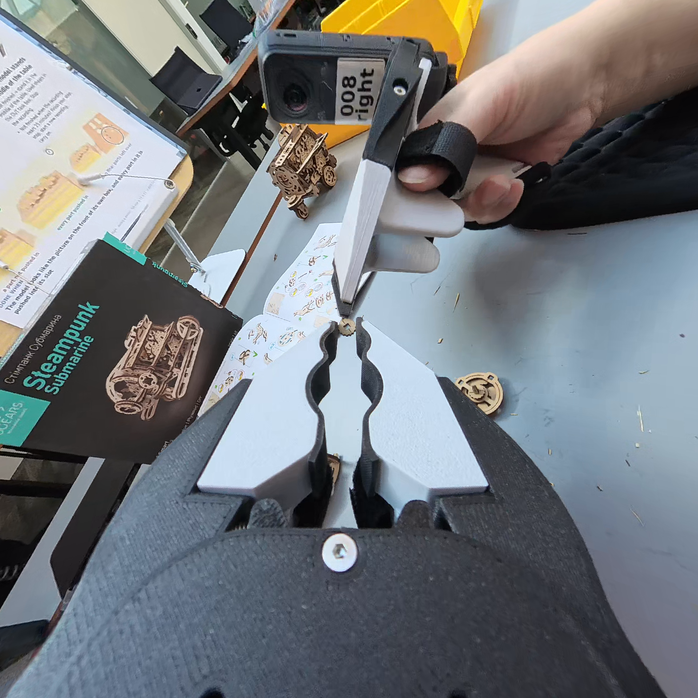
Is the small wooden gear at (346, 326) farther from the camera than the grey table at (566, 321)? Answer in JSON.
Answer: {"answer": false}
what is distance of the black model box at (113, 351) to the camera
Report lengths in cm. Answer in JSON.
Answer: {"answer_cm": 28.7}
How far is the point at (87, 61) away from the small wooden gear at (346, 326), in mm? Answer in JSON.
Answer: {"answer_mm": 5290}
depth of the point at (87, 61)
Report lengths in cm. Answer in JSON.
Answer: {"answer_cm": 324.3}
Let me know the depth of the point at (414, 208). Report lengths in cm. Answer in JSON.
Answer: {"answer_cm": 14.7}
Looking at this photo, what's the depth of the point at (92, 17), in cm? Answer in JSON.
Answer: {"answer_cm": 320.5}
